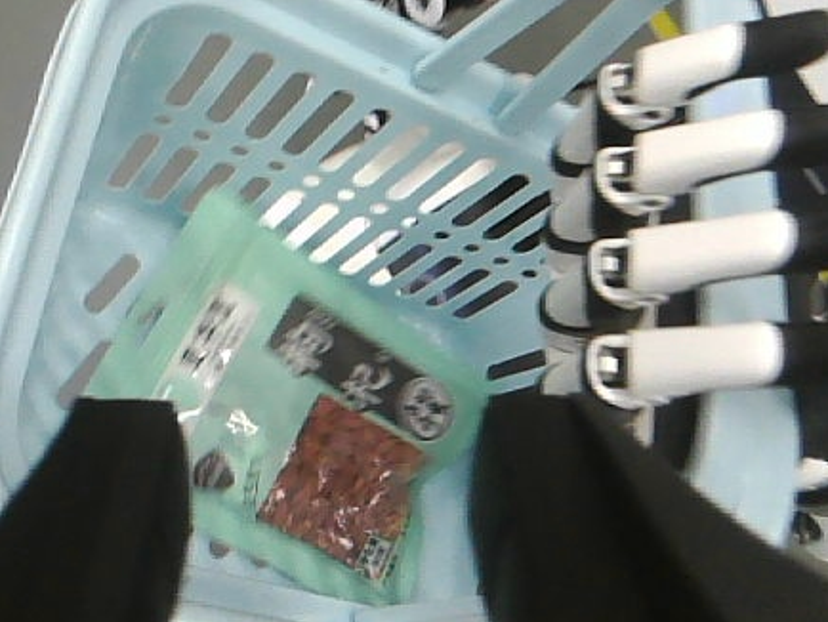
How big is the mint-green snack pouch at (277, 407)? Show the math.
True size ≈ 17.0 cm
Edges: (135, 305), (417, 507)
Size in the image = √((417 - 135)² + (507 - 305)²) = 347 px
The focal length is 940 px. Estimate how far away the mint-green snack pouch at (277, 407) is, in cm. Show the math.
Depth = focal length · true size / size in the image = 940 · 17.0 / 347 = 46.1 cm
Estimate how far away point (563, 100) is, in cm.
39.5
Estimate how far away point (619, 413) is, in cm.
24.0
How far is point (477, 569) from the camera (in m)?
0.113
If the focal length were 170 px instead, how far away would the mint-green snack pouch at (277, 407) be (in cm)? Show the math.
Depth = focal length · true size / size in the image = 170 · 17.0 / 347 = 8.3 cm
